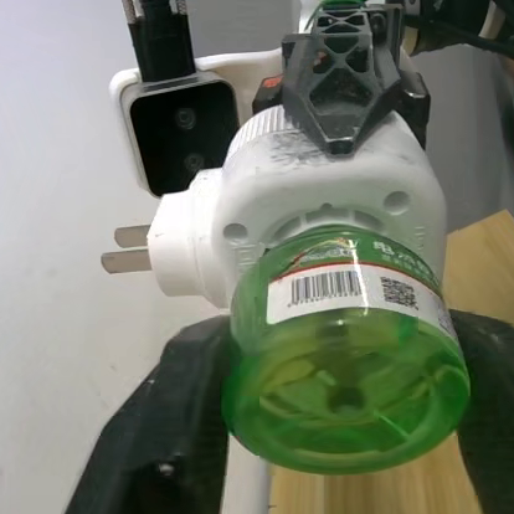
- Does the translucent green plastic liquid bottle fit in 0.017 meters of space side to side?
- No.
